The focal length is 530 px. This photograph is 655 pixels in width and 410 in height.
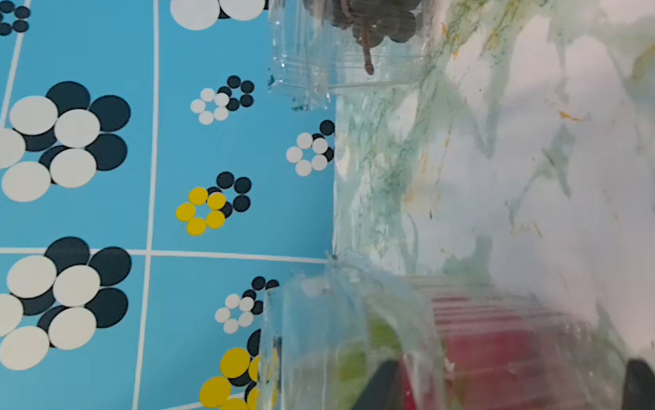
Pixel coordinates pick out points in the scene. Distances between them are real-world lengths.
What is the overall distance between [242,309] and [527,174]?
1.718 ft

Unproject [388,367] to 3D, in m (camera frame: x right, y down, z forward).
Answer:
(0.012, 0.027, 0.103)

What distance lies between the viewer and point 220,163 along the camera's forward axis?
64.9cm

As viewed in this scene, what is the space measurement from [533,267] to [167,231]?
1.717 ft

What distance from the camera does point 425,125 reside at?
0.919 ft

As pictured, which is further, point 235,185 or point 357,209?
point 235,185

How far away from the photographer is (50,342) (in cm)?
64.1

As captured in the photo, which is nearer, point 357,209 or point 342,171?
point 357,209

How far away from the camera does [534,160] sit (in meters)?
0.169

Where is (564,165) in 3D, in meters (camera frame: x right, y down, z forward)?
(0.072, -0.010, 0.152)

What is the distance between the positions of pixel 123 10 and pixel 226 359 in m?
0.363

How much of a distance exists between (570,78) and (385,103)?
22.3cm

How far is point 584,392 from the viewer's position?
5.66 inches

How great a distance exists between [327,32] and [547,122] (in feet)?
0.454

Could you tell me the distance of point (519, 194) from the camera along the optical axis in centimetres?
18.1

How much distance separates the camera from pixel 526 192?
176mm

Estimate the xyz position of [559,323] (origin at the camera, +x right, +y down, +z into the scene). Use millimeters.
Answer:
(69, 34, 157)

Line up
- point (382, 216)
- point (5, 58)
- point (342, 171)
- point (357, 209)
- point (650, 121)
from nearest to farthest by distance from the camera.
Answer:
point (650, 121) < point (382, 216) < point (357, 209) < point (342, 171) < point (5, 58)

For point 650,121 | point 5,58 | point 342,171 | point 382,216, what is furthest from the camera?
point 5,58

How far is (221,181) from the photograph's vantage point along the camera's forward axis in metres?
0.652

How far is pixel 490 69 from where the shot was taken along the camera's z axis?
201 millimetres

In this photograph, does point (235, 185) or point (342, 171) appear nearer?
point (342, 171)

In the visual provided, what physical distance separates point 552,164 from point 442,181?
0.099 meters
